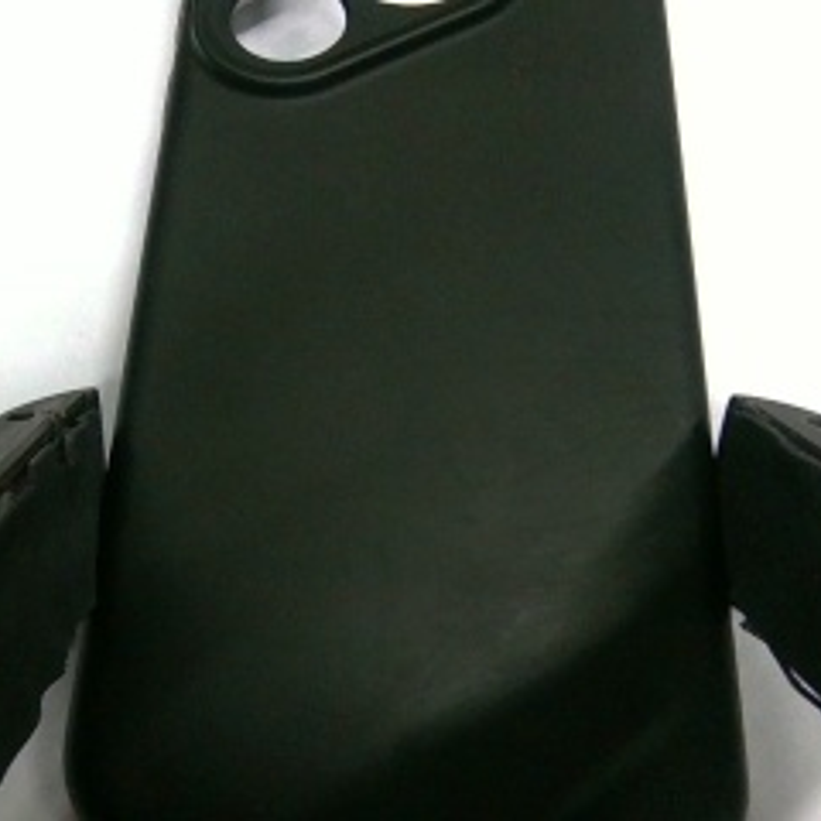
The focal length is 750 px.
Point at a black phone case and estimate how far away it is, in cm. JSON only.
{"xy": [412, 637], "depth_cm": 8.5}
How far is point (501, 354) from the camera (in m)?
0.093
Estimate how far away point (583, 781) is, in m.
0.081
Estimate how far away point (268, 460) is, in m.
0.090
